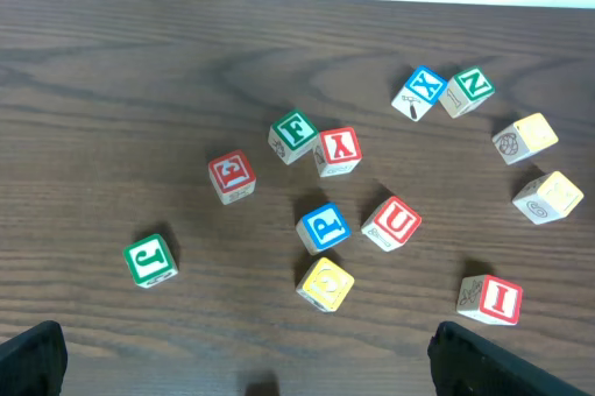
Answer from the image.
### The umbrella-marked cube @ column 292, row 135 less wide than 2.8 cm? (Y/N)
N.

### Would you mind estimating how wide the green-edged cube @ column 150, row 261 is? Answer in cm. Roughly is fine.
About 3 cm.

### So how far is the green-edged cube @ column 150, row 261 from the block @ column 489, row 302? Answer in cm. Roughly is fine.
About 26 cm.

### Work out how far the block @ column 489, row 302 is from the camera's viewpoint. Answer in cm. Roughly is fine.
About 28 cm.

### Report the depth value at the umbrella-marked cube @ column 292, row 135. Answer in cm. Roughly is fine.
About 31 cm.

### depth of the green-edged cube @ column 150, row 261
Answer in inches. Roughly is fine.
About 11 in.

